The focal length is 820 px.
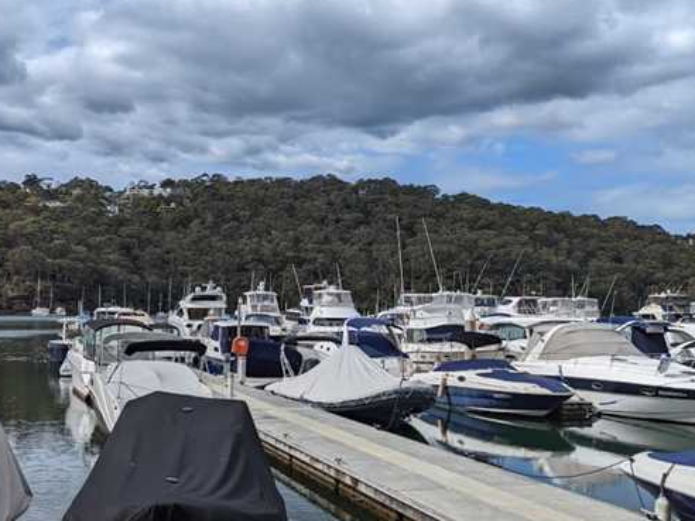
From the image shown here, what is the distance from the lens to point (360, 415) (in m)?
21.2

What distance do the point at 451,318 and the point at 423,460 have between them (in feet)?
94.7

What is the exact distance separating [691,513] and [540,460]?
27.6ft

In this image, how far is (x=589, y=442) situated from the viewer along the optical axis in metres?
22.2

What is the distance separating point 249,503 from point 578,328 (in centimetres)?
2040

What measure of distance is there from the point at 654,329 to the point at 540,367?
7855mm

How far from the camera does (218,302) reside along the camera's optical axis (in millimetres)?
53604

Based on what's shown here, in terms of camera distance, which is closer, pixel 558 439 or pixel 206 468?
pixel 206 468

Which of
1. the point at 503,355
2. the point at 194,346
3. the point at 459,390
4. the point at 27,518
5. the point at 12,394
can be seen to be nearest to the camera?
the point at 27,518

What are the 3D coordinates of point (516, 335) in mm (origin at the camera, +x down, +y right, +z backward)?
(3579, 7895, -39534)

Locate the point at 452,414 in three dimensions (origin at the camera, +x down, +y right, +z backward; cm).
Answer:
(469, 315, -2510)

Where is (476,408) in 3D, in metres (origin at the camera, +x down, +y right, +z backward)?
(4.29, 3.68, -23.92)

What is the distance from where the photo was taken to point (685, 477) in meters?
11.6

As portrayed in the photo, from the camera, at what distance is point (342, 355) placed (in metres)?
22.6

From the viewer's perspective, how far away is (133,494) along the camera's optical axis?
7905 millimetres

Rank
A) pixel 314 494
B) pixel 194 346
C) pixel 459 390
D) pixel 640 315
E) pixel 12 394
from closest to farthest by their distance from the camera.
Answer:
pixel 314 494
pixel 194 346
pixel 459 390
pixel 12 394
pixel 640 315

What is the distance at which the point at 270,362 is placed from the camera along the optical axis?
30.7 meters

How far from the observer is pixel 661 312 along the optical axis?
60838 mm

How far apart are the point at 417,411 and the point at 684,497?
9911 millimetres

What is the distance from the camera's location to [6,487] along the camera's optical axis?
10.4 meters

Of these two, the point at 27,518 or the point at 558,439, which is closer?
the point at 27,518

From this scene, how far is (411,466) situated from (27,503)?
6569mm

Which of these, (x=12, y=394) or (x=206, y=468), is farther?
(x=12, y=394)
